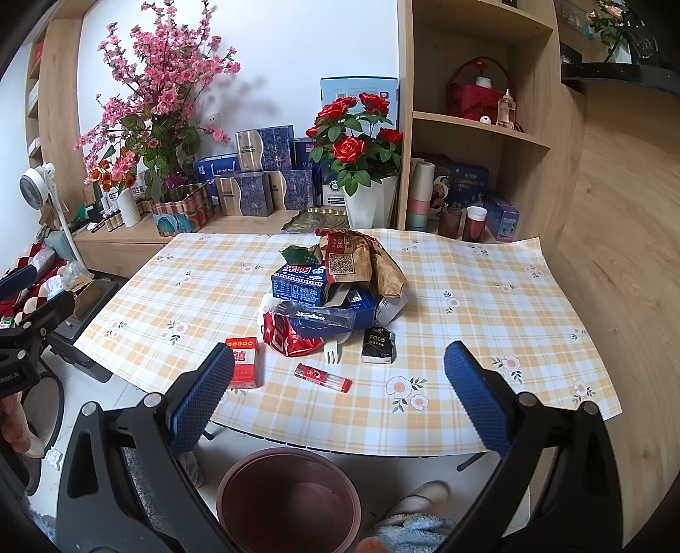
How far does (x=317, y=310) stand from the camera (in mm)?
377

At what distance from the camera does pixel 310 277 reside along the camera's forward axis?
15.51 inches

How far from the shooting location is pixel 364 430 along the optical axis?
12.06 inches

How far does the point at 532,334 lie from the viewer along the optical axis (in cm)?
41.7

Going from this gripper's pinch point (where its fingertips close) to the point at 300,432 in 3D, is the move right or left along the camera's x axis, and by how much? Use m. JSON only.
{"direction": "left", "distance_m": 0.055}

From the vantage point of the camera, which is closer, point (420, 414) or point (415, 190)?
point (420, 414)

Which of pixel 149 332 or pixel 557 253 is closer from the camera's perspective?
pixel 149 332

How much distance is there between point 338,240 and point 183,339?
1.149 ft

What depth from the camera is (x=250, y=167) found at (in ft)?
2.91

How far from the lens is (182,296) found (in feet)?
1.75

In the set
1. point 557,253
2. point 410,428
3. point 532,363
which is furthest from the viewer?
point 557,253

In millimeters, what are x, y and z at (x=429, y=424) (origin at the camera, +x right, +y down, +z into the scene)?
(123, 210, 305)

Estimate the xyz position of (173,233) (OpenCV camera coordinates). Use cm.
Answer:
(-64.7, -15.2, 86.0)

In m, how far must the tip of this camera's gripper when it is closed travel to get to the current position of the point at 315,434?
0.25

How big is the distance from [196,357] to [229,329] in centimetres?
8.4

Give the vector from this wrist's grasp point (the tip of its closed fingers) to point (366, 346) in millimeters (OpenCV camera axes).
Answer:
(40, 81, 276)

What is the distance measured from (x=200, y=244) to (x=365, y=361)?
0.62 metres

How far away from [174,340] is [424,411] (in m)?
0.46

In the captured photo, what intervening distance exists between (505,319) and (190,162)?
4.283 ft

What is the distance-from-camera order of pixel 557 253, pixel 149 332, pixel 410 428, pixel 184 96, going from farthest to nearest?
pixel 184 96 > pixel 557 253 > pixel 149 332 > pixel 410 428

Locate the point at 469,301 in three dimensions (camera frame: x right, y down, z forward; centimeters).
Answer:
(27.3, 6.1, 50.7)

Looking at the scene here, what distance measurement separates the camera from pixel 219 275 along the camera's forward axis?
59.9 cm

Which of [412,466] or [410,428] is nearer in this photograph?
[410,428]

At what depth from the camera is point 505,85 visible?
611mm

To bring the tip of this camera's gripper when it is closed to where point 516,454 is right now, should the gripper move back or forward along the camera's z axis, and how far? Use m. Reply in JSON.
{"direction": "back", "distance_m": 0.086}

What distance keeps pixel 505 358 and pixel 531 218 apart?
20.01 inches

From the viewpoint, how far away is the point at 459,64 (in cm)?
63.4
